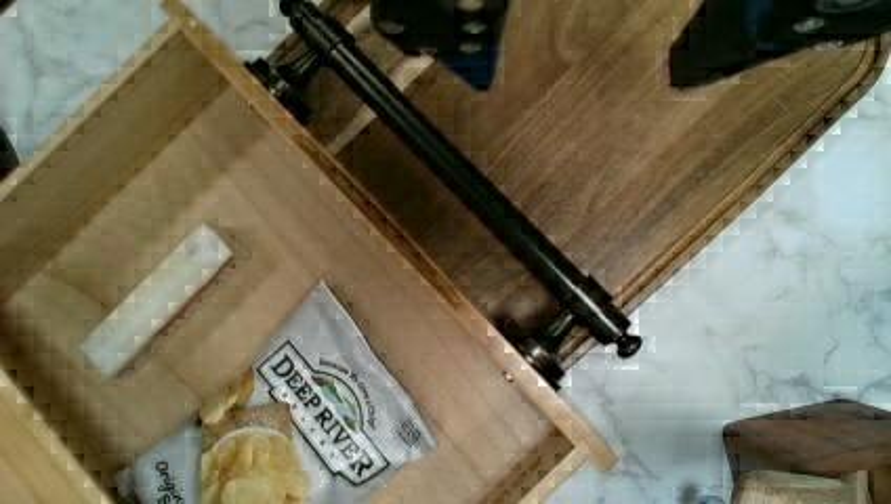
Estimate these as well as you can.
Operator: Give me the depth of the black bar handle at (463, 183).
Robot: Somewhere near 38.4 centimetres.
Operator: How long is it, the small pale block at (158, 301)?
Robot: Somewhere around 11.5 centimetres.
Operator: I need the width of the small pale block at (158, 301).
Robot: Something like 3.0 centimetres.
Operator: distance from camera to the small pale block at (158, 301)?
Robot: Somewhere near 42.0 centimetres.
